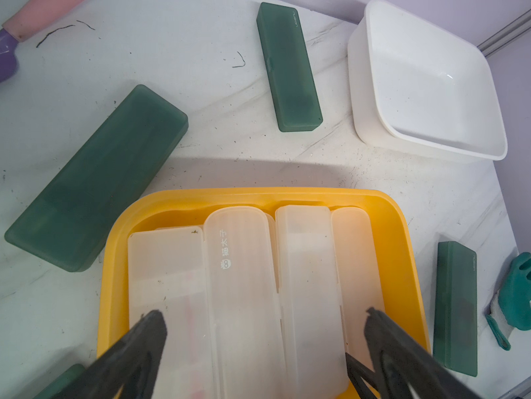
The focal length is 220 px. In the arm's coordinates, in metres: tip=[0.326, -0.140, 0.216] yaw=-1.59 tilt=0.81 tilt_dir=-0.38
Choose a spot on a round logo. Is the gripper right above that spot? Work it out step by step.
Round logo: pixel (226, 264)
Spot straight below the gripper: (219, 289)
Offset right in the picture ~ 0.006 m
Offset up in the picture ~ 0.023 m
Picture right, in the arm's axes = (cos(yaw), sin(yaw)) = (cos(-1.59), sin(-1.59)) = (-0.019, -1.000)
Picture up, in the arm's axes = (-sin(yaw), cos(yaw)) = (1.000, -0.019)
Move = offset right * picture right + offset up * picture up = 0.006 * (-0.019, -1.000) + 0.023 * (1.000, -0.019) = (0.023, -0.006) m
Target = tip + move = (0.326, -0.140) + (0.023, -0.006) = (0.349, -0.146) m
Length of the move = sqrt(0.023**2 + (-0.006)**2) = 0.024 m
Lined up (within 0.02 m)? 0.024 >= 0.02, so no
